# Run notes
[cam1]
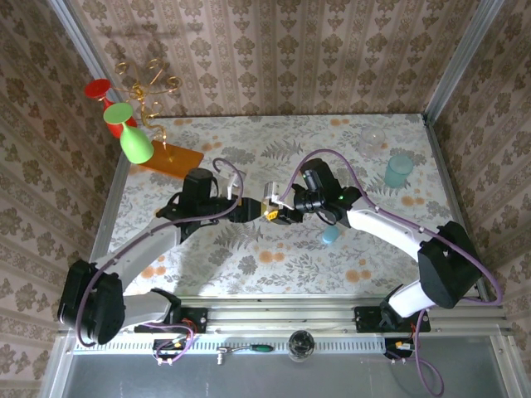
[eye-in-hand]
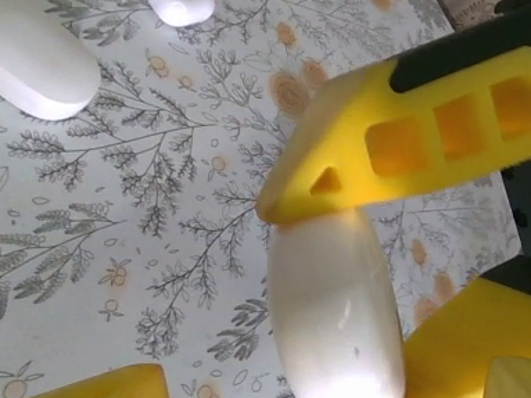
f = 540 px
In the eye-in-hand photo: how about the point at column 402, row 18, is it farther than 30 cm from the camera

yep

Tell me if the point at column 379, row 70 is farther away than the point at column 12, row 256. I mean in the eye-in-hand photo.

nope

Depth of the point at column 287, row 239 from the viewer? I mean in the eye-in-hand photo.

10.2 cm

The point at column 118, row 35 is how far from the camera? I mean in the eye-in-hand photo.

31.6 cm

